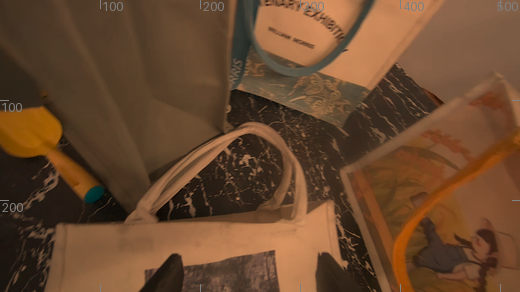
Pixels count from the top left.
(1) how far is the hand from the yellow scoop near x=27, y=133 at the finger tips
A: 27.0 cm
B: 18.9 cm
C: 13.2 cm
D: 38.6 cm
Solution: D
